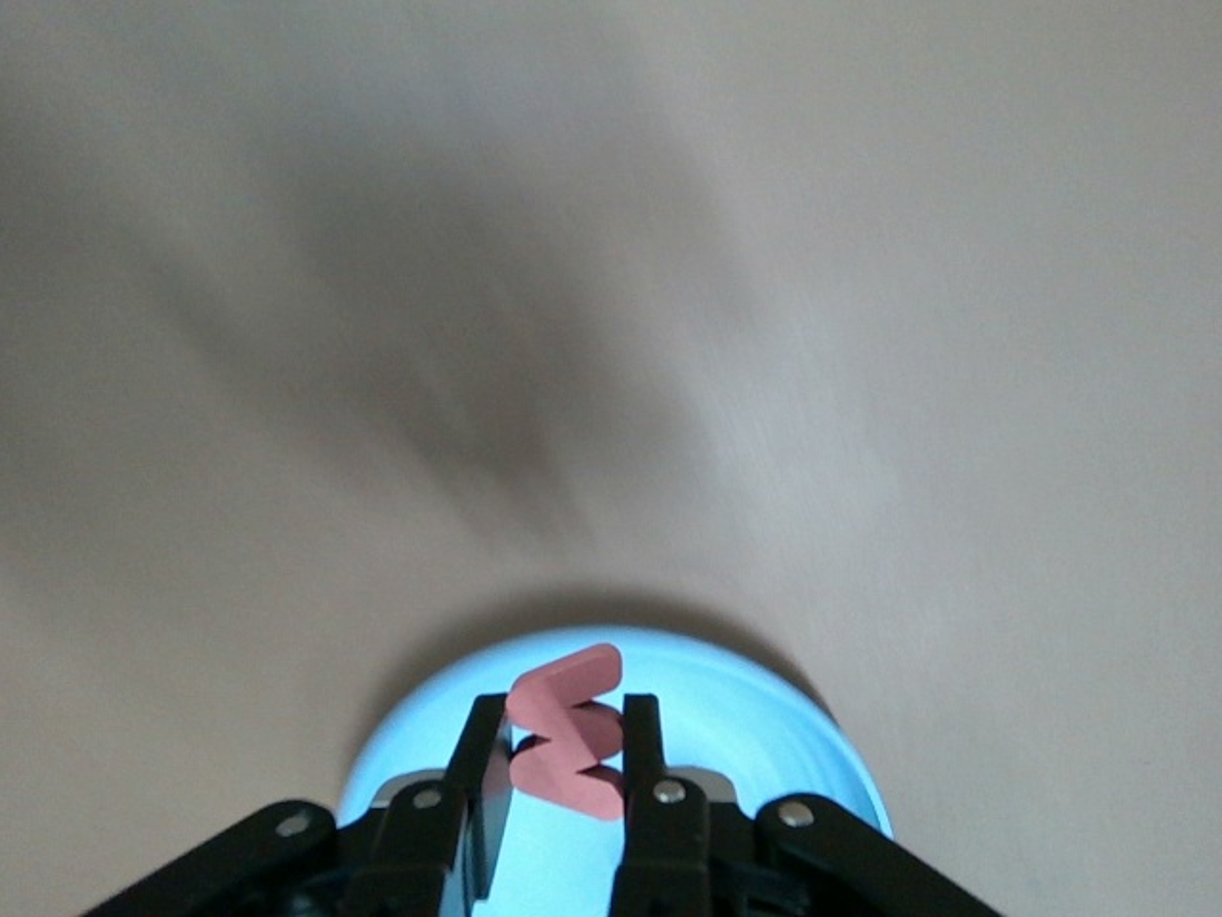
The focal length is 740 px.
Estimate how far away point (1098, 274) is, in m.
0.23
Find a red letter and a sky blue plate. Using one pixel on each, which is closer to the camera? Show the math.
Red letter: at (571, 751), depth ≈ 14.5 cm
Sky blue plate: at (762, 715), depth ≈ 25.5 cm
Depths: 14.5 < 25.5
Closer to the camera: red letter
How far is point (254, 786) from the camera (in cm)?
28.0
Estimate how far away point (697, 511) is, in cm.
25.2
